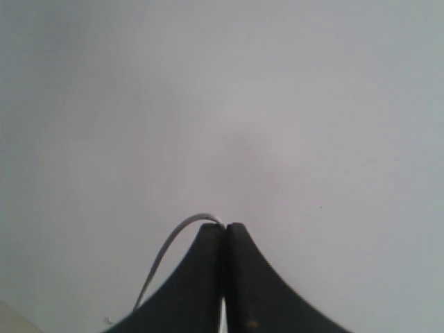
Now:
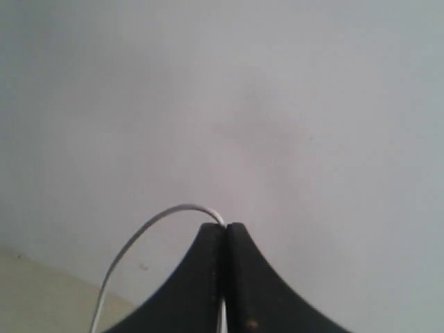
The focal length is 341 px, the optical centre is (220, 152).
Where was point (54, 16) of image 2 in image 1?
[72, 37]
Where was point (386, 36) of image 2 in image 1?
[411, 117]
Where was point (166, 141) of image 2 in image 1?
[164, 182]
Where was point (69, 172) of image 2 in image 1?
[50, 197]
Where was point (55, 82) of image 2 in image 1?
[57, 101]
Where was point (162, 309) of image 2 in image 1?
on the gripper
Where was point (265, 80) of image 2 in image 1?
[279, 138]
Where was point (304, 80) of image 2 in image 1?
[321, 145]
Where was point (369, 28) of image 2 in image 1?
[394, 106]
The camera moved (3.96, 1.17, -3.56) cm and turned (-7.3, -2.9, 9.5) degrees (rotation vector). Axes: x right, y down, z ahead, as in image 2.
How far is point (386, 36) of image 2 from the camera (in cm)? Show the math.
In image 1: (411, 117)
Lens distortion: small
Corrected for the turn = (411, 117) rotated by (7.3, 2.9, -9.5) degrees = (427, 36)
Disparity in x = 427 - 386 = 41 px
Pixels from centre = 427 - 220 = 207 px
Depth = (focal length * move right - pixels from centre * move ahead) / disparity = (341 * 3.96 - 207 * (-3.56)) / 41 = (1350.36 - (-736.92)) / 41 = 2087.28 / 41 = 50.9 cm
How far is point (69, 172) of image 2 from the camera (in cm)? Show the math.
In image 1: (50, 197)
Lens distortion: small
Corrected for the turn = (50, 197) rotated by (7.3, 2.9, -9.5) degrees = (79, 178)
Disparity in x = 79 - 69 = 10 px
Pixels from centre = 79 - 220 = -141 px
Depth = (focal length * move right - pixels from centre * move ahead) / disparity = (341 * 3.96 - (-141) * (-3.56)) / 10 = (1350.36 - 501.96) / 10 = 848.4 / 10 = 84.8 cm
